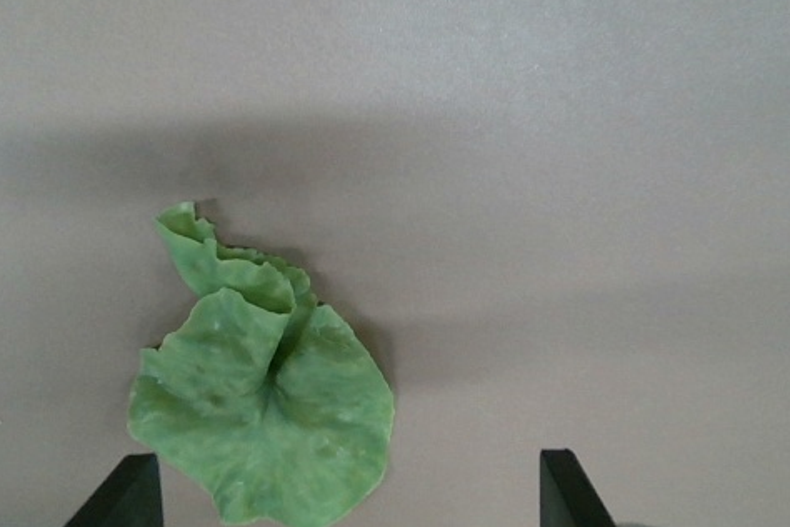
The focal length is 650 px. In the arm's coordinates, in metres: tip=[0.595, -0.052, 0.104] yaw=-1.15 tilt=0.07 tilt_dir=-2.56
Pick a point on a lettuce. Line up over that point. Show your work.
Lettuce: at (265, 396)
Spot straight below the gripper: (362, 319)
Error right in the picture ~ -0.038 m
Error up in the picture ~ -0.024 m
Picture right, in the arm's axes = (cos(yaw), sin(yaw)) = (cos(-1.15), sin(-1.15)) = (0.408, -0.913)
Picture up, in the arm's axes = (-sin(yaw), cos(yaw)) = (0.913, 0.408)
Move = error right * picture right + error up * picture up = -0.038 * (0.408, -0.913) + (-0.024) * (0.913, 0.408) = (-0.037, 0.025) m
Goal = tip + move = (0.595, -0.052) + (-0.037, 0.025) = (0.558, -0.027) m
Distance to move = sqrt((-0.037)**2 + 0.025**2) = 0.045 m
Lined up already (within 0.02 m)? 0.045 >= 0.02, so no
